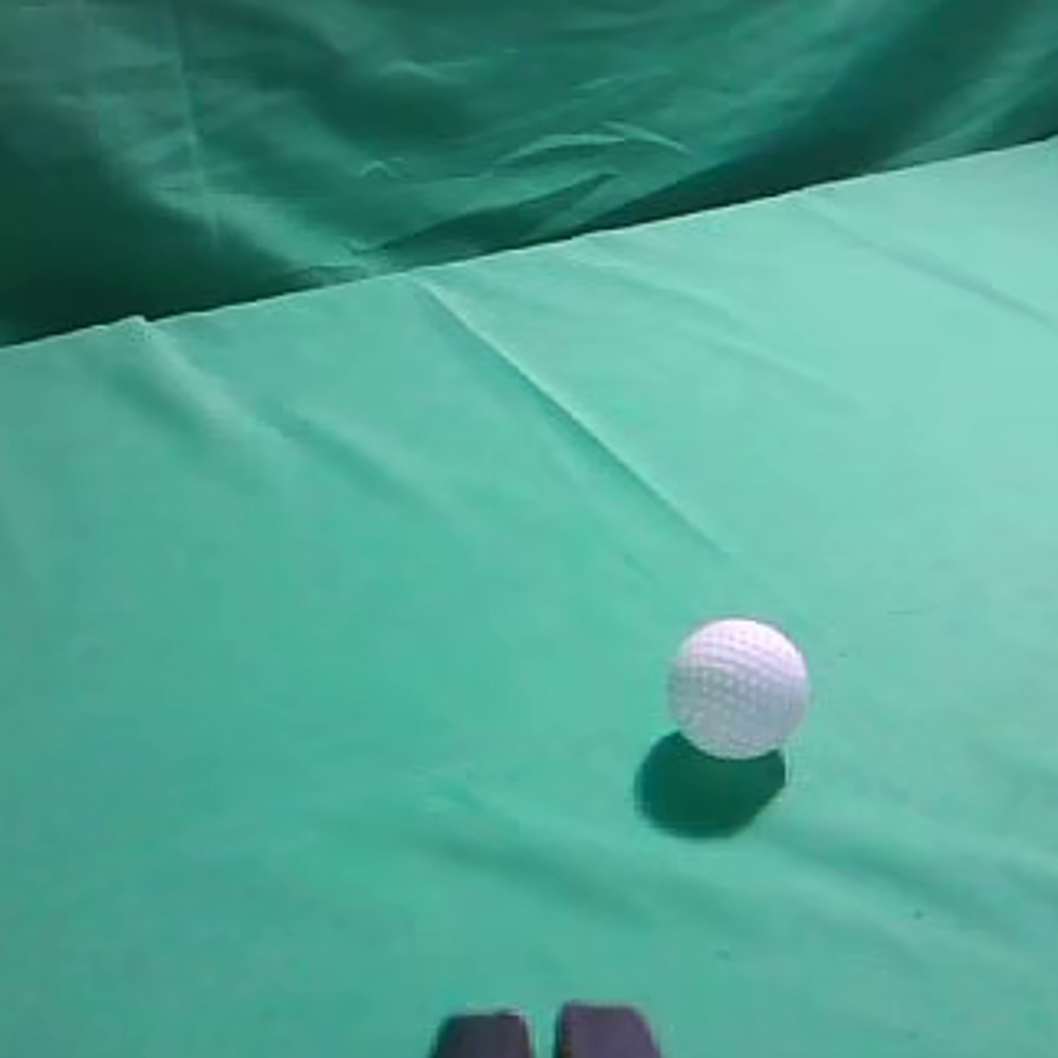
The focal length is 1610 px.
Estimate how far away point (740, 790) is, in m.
0.46
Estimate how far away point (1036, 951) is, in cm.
40.7
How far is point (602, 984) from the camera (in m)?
0.40
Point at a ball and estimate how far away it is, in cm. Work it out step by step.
Location: (740, 681)
Edge pixels: (668, 688), (806, 688)
Apparent size = 806 - 668 = 138 px
Physical size ~ 3.9 cm
Depth = focal length * physical size / apparent size = 1610 * 3.9 / 138 = 45.5 cm
